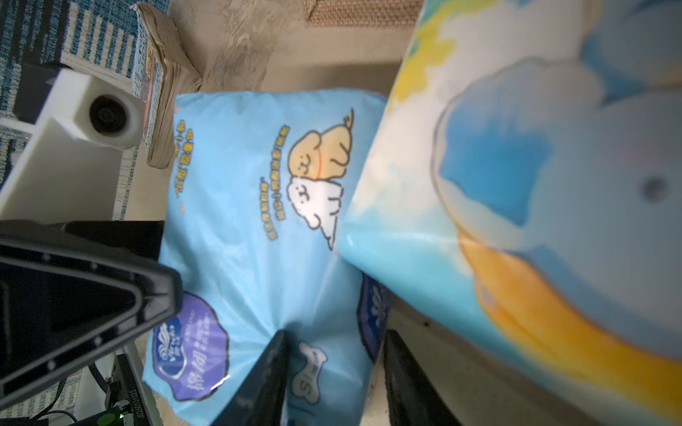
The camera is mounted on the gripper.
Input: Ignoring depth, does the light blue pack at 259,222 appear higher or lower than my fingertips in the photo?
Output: higher
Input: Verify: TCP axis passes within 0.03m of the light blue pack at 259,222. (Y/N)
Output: N
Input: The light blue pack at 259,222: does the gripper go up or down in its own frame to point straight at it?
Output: up
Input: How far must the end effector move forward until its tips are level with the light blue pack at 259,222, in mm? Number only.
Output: 17
